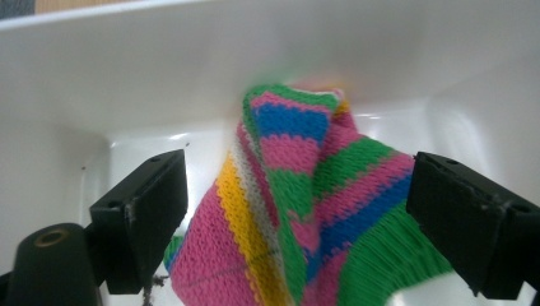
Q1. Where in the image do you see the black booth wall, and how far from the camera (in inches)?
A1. This photo doesn't show any black booth wall.

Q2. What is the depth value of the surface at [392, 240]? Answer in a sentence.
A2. In this image, the depth of the surface at [392, 240] is roughly 5.1 in.

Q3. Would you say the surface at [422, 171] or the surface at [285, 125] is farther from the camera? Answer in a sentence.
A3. Out of the surface at [422, 171] and the surface at [285, 125], the one further from the camera is the surface at [285, 125].

